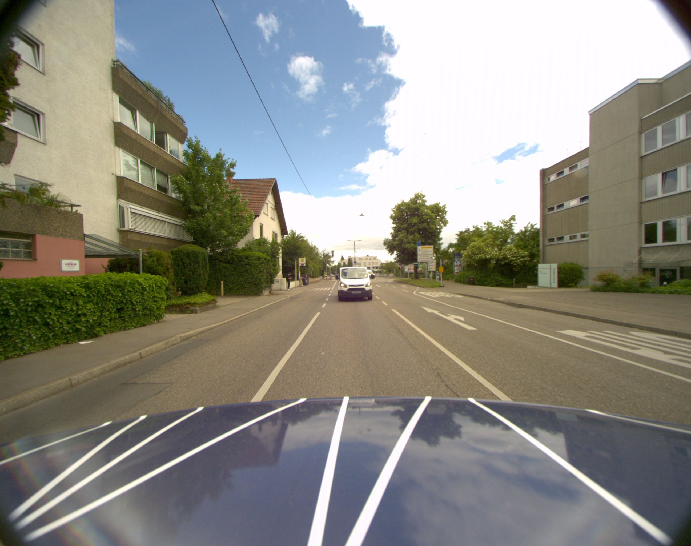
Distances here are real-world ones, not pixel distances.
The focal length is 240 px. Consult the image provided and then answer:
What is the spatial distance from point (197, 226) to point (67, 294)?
36.6 feet

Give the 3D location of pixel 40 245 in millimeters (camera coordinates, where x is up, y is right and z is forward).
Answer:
(887, -9125, 7226)

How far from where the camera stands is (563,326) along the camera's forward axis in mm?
8360

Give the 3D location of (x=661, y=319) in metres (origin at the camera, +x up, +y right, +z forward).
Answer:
(-1.44, 10.37, 7.99)

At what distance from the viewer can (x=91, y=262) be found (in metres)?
11.0

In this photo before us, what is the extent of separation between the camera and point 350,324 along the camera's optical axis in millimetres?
8359

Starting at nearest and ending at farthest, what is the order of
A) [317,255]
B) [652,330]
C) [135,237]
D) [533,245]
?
[652,330] → [135,237] → [533,245] → [317,255]

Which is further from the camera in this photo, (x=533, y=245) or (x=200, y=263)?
(x=533, y=245)

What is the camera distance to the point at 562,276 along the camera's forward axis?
18.6 metres

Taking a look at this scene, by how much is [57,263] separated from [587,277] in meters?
29.0

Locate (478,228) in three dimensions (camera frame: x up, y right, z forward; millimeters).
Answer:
(7544, 20972, 38687)

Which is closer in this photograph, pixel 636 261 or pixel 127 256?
pixel 127 256

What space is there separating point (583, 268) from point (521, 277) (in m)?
6.96

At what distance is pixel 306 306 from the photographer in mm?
12877

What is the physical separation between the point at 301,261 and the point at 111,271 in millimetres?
19707

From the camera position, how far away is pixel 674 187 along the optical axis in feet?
58.5

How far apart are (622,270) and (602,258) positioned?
5.77ft

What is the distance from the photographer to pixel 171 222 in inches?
598

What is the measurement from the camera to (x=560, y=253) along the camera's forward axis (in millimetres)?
24132

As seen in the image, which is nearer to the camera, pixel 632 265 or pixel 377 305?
pixel 377 305

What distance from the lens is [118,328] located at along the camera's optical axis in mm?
6535

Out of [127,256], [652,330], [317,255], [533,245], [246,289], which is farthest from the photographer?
[317,255]

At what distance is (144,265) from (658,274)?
1335 inches
